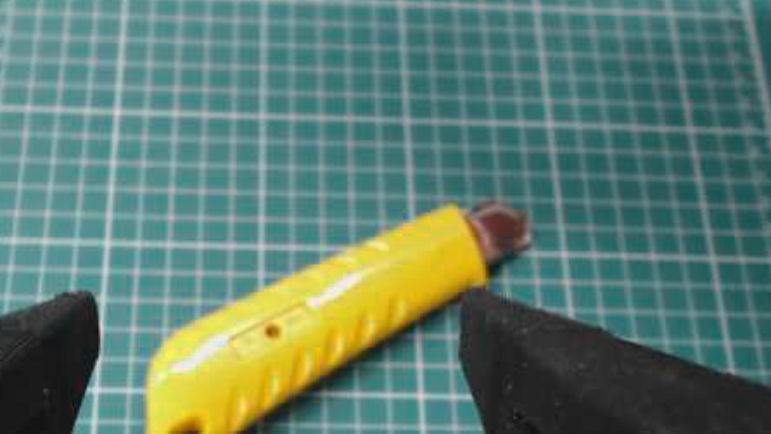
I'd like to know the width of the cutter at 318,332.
30 mm
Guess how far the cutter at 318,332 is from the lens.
323 mm
